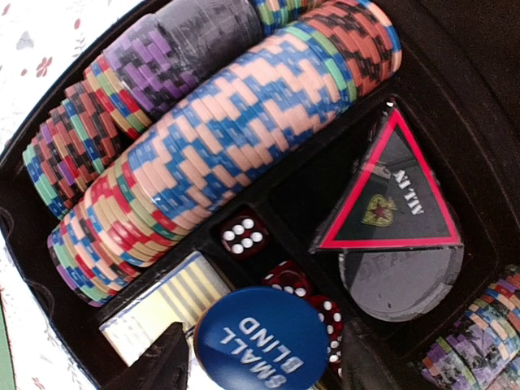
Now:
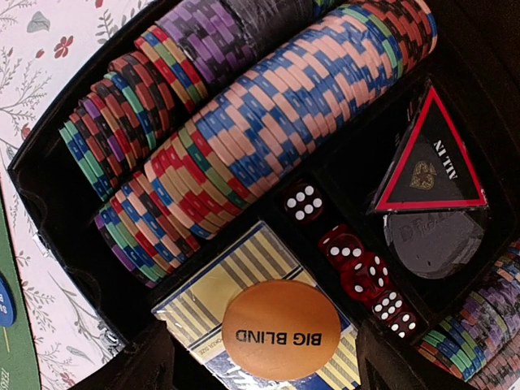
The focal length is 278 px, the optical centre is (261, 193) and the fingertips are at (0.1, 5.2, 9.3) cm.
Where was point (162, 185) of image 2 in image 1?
[95, 213]
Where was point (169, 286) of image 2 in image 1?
[114, 306]
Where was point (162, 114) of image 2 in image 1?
[106, 142]
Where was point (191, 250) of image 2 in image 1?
[128, 276]
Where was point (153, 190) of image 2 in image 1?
[88, 217]
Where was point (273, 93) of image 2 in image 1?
[197, 123]
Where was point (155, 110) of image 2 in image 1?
[98, 138]
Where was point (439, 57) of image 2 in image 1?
[406, 74]
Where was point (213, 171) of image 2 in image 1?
[137, 202]
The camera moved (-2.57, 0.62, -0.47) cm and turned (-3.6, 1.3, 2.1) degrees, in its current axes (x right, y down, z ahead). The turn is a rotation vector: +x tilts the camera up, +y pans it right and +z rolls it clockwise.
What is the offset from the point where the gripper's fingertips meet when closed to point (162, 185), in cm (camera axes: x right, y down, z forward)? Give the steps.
In image 1: (95, 213)
Lens distortion: too large to triangulate
Depth by eye ≈ 8.6 cm
Right of the camera ≈ -3.2 cm
Down from the camera ≈ -0.2 cm
From the fingertips = (right, down, depth) - fingertips = (-3.2, -0.2, 8.6) - (0.1, 5.2, 9.3) = (-3.3, -5.4, -0.7) cm
Would closing now pinch that exact spot? no
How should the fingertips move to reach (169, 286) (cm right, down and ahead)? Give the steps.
In image 1: (114, 306)
Lens distortion: too large to triangulate
Depth by eye ≈ 10.9 cm
Right of the camera ≈ -3.9 cm
Down from the camera ≈ 4.0 cm
From the fingertips = (right, down, depth) - fingertips = (-3.9, 4.0, 10.9) - (0.1, 5.2, 9.3) = (-4.0, -1.2, 1.6) cm
Would closing now pinch that exact spot? no
